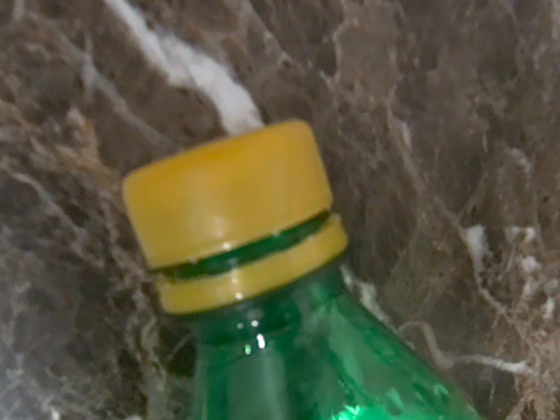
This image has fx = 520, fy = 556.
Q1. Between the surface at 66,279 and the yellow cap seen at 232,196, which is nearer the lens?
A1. the yellow cap seen at 232,196

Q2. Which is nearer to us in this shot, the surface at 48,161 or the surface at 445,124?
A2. the surface at 48,161

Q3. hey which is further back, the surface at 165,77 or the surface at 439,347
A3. the surface at 439,347

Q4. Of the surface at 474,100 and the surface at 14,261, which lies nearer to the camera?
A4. the surface at 14,261

